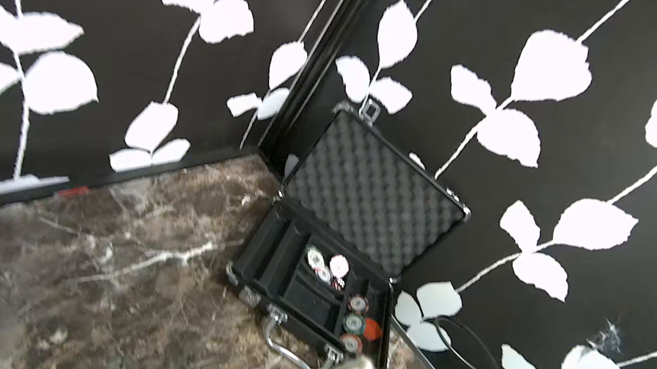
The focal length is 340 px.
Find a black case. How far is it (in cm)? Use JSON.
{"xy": [360, 205], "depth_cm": 65.9}
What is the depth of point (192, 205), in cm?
58.2
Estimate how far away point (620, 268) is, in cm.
53.1
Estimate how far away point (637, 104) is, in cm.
47.5
